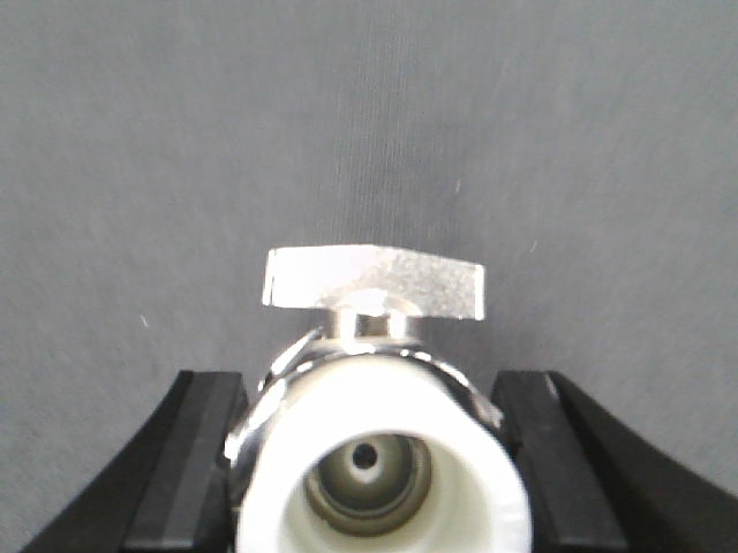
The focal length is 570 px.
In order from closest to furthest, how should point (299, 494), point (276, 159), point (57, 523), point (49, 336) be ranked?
point (57, 523)
point (299, 494)
point (49, 336)
point (276, 159)

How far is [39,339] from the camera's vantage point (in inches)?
11.03

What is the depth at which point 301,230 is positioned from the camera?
11.74 inches

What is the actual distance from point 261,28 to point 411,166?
130 mm

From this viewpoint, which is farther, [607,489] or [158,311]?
[158,311]

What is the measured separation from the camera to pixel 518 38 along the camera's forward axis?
343 mm

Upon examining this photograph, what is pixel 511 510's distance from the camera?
8.5cm

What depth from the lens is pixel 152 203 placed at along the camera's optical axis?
30.6 centimetres

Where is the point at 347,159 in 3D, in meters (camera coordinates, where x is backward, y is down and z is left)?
(-0.314, -0.054, 0.011)

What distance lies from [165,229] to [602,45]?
0.27m

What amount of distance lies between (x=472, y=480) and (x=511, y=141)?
0.844 feet

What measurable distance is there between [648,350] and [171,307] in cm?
23.3

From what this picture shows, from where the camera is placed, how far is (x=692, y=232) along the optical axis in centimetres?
29.7

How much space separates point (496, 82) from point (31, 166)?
26.4cm

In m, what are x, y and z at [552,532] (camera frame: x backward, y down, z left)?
(-0.079, 0.038, -0.025)

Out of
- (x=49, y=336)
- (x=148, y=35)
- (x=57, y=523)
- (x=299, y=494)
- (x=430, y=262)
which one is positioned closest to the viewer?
(x=57, y=523)

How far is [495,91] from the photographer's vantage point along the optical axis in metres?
0.33

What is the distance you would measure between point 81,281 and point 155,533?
0.25m

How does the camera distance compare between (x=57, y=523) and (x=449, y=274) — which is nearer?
(x=57, y=523)

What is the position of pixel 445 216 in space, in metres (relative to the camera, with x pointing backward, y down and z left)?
(-0.302, -0.022, -0.041)

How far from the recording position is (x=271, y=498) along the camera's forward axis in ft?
0.27

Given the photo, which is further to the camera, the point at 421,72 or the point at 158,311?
the point at 421,72

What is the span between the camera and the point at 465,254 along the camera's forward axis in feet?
0.96
